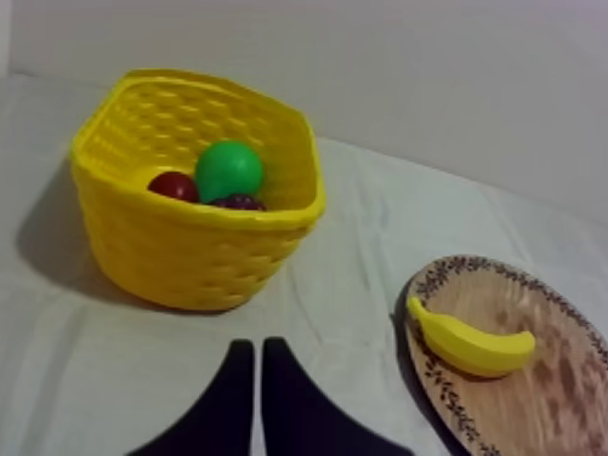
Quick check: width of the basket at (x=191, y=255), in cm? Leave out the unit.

17.9

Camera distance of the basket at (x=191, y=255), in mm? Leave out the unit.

303

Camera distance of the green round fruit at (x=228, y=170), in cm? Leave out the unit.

42.5

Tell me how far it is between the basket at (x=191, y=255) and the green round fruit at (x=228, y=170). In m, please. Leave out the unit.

0.143

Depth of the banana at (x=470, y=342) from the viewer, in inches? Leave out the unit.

13.7

